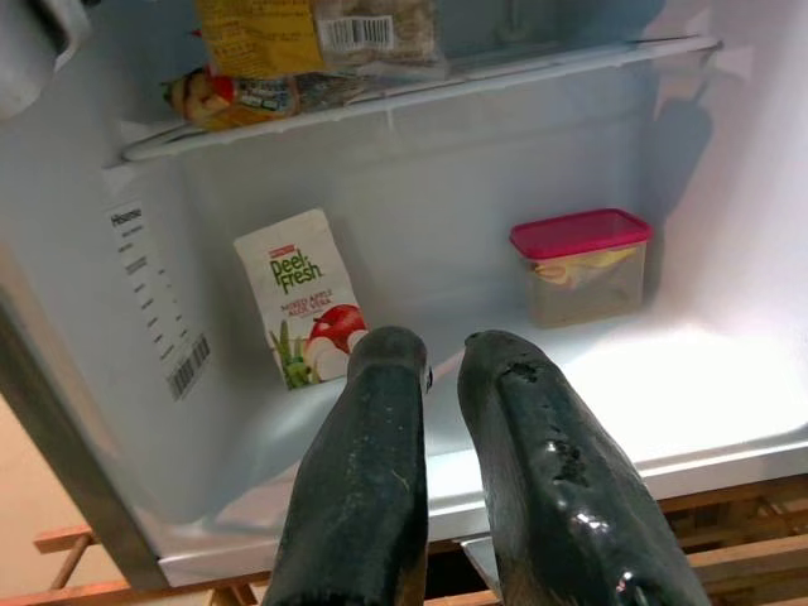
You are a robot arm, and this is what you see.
Q: Shove the red lid toward the packet located at (312, 318): does it go left or right in this picture?
A: Left.
Q: If I want to set a napkin beside the packet located at (312, 318) on the side away from the red lid, which side of the packet located at (312, 318) is that in the image, right or left?
A: Left.
